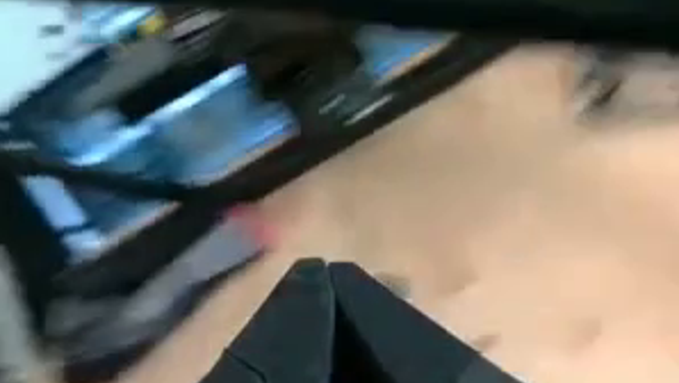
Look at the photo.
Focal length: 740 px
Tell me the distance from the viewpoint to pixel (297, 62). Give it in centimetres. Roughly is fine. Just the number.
75
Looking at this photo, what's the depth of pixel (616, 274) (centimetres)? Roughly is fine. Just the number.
39
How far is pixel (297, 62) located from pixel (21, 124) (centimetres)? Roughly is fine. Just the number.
255
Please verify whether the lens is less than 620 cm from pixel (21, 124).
Yes.
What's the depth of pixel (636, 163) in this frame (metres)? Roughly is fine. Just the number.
0.46
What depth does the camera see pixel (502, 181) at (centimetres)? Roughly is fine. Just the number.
53
